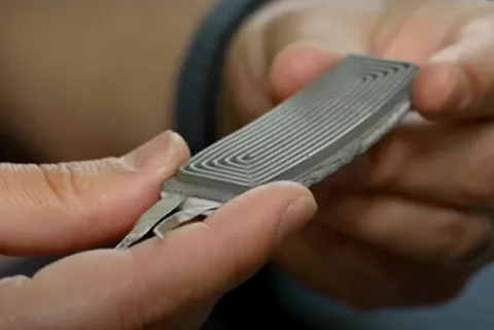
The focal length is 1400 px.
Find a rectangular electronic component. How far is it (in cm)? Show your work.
Pixel: (290, 141)
Endpoints: (117, 246), (416, 71)
Span in the image = √((416 − 117)² + (246 − 71)²) = 346 px
True span ≈ 6.8 cm
Distance = focal length × true span ÷ span in the image = 1400 × 6.8 ÷ 346 = 27.5 cm
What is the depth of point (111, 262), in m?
0.24
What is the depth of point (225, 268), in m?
0.24
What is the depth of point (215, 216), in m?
0.25
